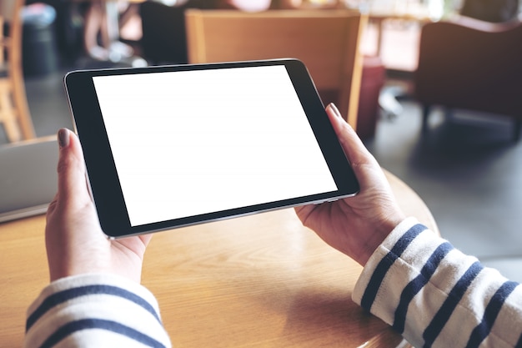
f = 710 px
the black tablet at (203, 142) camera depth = 57.4cm.
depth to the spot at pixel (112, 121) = 55.6cm.
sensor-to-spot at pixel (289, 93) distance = 62.5cm.
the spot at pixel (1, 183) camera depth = 68.5cm.
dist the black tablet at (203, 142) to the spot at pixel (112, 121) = 7.4cm.
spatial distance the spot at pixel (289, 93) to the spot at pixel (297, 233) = 13.0cm.
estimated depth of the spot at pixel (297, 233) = 65.9cm.
